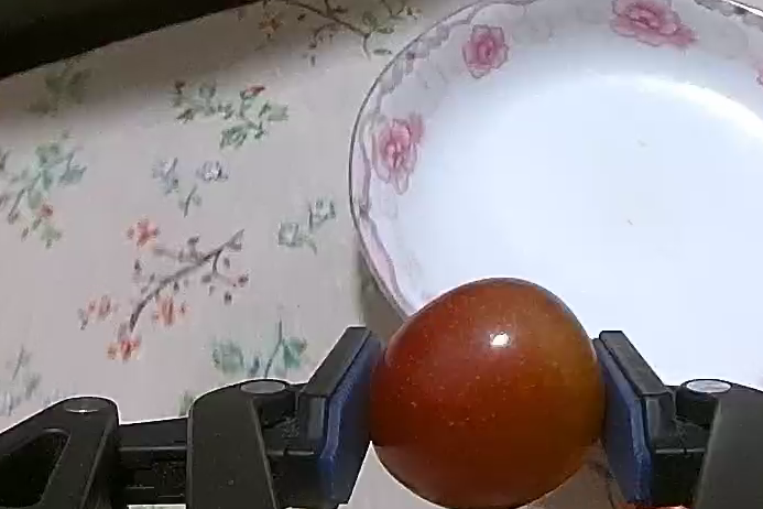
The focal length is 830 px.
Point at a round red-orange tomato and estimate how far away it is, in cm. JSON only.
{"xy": [490, 386], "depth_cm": 12.3}
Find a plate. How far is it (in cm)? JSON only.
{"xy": [624, 147], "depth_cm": 29.0}
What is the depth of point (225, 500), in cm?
7.6
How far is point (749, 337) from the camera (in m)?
0.24
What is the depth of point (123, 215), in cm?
27.2
